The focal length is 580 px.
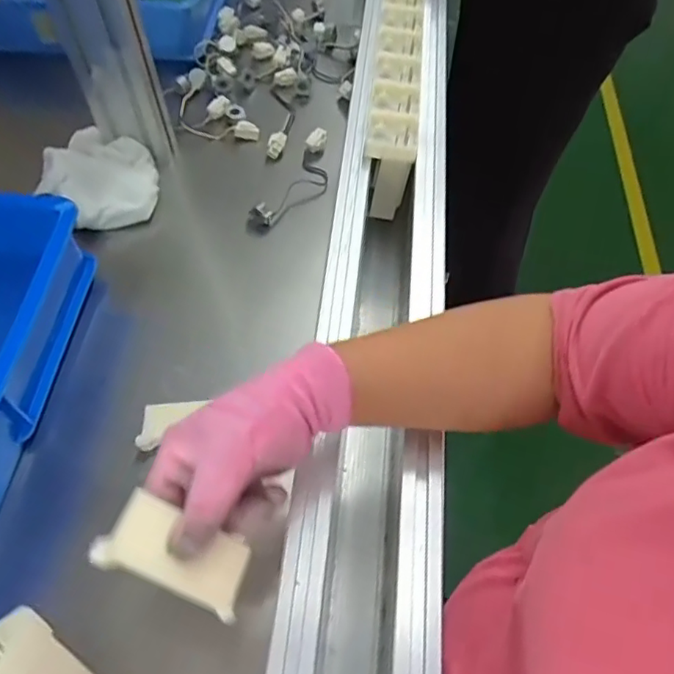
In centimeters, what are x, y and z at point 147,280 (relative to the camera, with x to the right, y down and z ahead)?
(-22.2, -6.7, 68.0)

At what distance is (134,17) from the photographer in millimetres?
629

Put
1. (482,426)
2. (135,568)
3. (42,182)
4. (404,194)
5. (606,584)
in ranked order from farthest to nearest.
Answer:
(42,182) > (404,194) > (482,426) > (135,568) > (606,584)

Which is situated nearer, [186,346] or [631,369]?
[631,369]

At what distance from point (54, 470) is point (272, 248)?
34.1 centimetres

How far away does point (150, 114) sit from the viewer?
0.710 m

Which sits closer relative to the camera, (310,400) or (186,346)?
(310,400)

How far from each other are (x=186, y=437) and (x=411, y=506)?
6.39 inches

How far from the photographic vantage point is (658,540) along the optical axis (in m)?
0.216

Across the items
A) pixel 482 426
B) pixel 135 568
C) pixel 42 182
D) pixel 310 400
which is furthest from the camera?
pixel 42 182

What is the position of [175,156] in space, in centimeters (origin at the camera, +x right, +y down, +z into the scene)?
(-21.7, -24.3, 77.8)

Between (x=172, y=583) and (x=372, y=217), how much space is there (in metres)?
0.459

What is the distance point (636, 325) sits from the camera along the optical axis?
0.952ft

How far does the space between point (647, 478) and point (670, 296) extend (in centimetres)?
9.3

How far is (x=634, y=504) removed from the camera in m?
0.236

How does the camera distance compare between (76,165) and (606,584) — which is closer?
(606,584)

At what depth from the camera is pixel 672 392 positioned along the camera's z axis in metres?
0.267

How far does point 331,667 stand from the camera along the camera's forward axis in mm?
445

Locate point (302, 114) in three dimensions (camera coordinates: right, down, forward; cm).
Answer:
(-5.0, -31.7, 82.9)

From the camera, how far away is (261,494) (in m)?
0.337

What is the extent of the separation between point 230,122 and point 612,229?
1.263 meters

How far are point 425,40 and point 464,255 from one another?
34.72 inches

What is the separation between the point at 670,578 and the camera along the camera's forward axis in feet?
0.680
